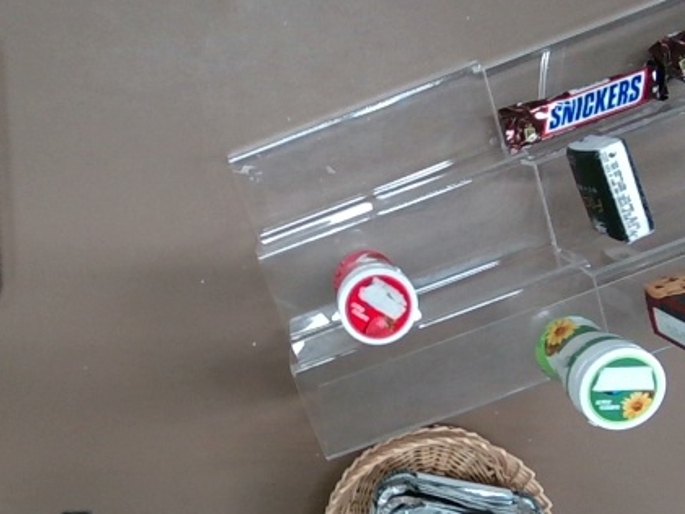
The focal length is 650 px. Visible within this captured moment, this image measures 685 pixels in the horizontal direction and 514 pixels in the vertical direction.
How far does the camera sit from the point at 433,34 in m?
0.555

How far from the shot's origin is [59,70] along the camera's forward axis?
1.788 ft

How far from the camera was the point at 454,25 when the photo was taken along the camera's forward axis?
1.822 feet

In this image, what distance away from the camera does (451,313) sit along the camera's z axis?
589mm

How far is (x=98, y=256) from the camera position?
577mm

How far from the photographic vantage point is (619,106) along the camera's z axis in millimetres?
507

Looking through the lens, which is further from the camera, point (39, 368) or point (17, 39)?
point (39, 368)

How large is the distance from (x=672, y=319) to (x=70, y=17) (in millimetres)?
511

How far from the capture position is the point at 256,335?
23.54 inches

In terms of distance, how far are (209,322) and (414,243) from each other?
0.662ft

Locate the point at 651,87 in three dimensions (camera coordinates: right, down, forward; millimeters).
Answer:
(232, -127, 504)

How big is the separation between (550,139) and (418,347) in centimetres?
20.7

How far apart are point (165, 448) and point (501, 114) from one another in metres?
0.431

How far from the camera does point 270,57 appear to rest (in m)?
0.551

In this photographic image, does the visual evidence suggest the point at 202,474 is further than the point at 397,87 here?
Yes

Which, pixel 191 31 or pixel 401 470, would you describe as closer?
pixel 191 31

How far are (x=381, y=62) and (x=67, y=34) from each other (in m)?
0.260

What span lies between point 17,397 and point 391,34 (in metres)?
0.473

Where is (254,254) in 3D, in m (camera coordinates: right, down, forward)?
(-0.079, -0.002, 0.583)

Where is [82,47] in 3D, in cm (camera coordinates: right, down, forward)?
(-21.5, -17.2, 54.2)

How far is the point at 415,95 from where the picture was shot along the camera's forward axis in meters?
0.560
